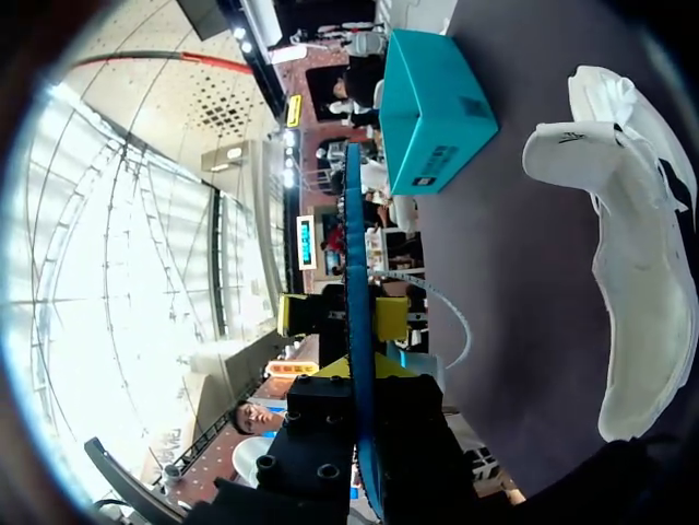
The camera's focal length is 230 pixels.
the spot at pixel (240, 175) depth: 525 centimeters.
the spot at pixel (200, 181) depth from viewpoint: 481 centimeters.
d_depth(the spot at pixel (316, 207), the spot at pixel (175, 186)): 235 centimeters.
the spot at pixel (320, 205) depth (from camera): 626 centimeters.
depth at the spot at pixel (318, 219): 636 centimeters.
